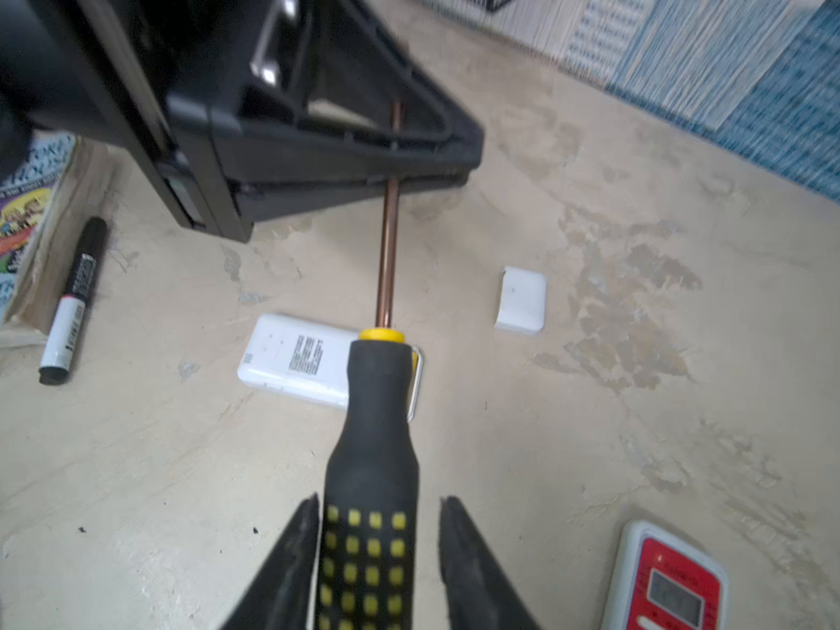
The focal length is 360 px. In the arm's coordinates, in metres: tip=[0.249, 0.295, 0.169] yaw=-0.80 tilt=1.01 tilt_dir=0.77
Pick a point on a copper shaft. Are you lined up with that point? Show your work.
Copper shaft: at (387, 256)
Spot straight below the gripper: (376, 525)
Error right in the image ~ 0.003 m
Error up in the image ~ 0.069 m
Image right, in the arm's axes = (cos(yaw), sin(yaw)) = (cos(-0.80), sin(-0.80)) = (0.697, -0.717)
Image up, in the arm's axes = (-sin(yaw), cos(yaw)) = (0.717, 0.697)
Move = error right * image right + error up * image up = 0.003 * (0.697, -0.717) + 0.069 * (0.717, 0.697) = (0.052, 0.046) m
New position = tip + move = (0.249, 0.295) + (0.052, 0.046) = (0.301, 0.341) m
Length of the move = sqrt(0.052**2 + 0.046**2) = 0.069 m
Lined up (within 0.02 m)? 0.069 >= 0.02, so no
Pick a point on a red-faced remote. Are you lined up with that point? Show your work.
Red-faced remote: at (669, 591)
Spot straight below the gripper: (376, 525)
Error right in the image ~ 0.164 m
Error up in the image ~ -0.024 m
Image right, in the arm's axes = (cos(yaw), sin(yaw)) = (cos(-0.80), sin(-0.80)) = (0.697, -0.717)
Image up, in the arm's axes = (-sin(yaw), cos(yaw)) = (0.717, 0.697)
Move = error right * image right + error up * image up = 0.164 * (0.697, -0.717) + (-0.024) * (0.717, 0.697) = (0.097, -0.134) m
New position = tip + move = (0.249, 0.295) + (0.097, -0.134) = (0.346, 0.161) m
Length of the move = sqrt(0.097**2 + (-0.134)**2) = 0.165 m
Lined up (within 0.02 m)? 0.165 >= 0.02, so no
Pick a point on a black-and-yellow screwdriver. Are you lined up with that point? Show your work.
Black-and-yellow screwdriver: at (376, 425)
Spot straight below the gripper: (376, 525)
Error right in the image ~ 0.000 m
Error up in the image ~ 0.021 m
Image right, in the arm's axes = (cos(yaw), sin(yaw)) = (cos(-0.80), sin(-0.80)) = (0.697, -0.717)
Image up, in the arm's axes = (-sin(yaw), cos(yaw)) = (0.717, 0.697)
Move = error right * image right + error up * image up = 0.000 * (0.697, -0.717) + 0.021 * (0.717, 0.697) = (0.015, 0.015) m
New position = tip + move = (0.249, 0.295) + (0.015, 0.015) = (0.264, 0.310) m
Length of the move = sqrt(0.015**2 + 0.015**2) = 0.021 m
Lined up (within 0.02 m)? 0.021 >= 0.02, so no
